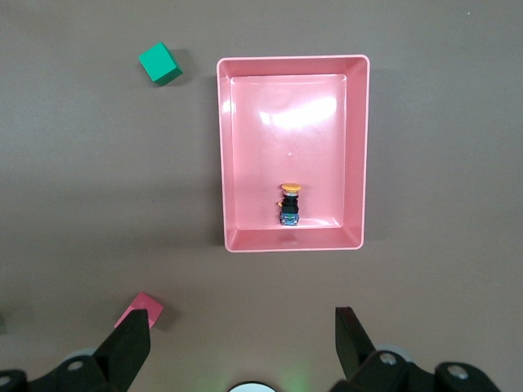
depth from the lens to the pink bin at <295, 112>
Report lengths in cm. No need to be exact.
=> ~60 cm
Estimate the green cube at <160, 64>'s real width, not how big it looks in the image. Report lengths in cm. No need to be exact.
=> ~5 cm
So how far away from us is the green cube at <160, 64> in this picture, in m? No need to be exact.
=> ~0.54 m
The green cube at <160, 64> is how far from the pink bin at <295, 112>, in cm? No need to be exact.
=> ~25 cm
